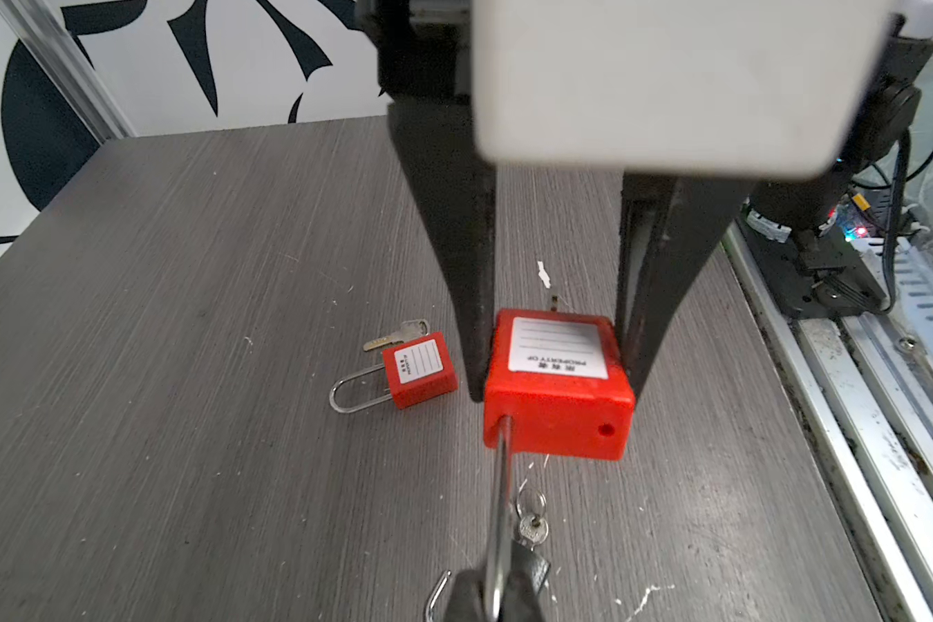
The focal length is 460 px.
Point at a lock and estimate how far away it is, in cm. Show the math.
Pixel: (555, 420)
Endpoints: (488, 378), (632, 390)
Size in pixels = √((632 - 488)² + (390 - 378)²) = 144 px
Actual size ≈ 3.7 cm
Depth = focal length · actual size / size in pixels = 460 · 3.7 / 144 = 11.8 cm
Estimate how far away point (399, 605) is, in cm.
25.3
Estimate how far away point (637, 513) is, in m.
0.272
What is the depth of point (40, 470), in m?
0.324
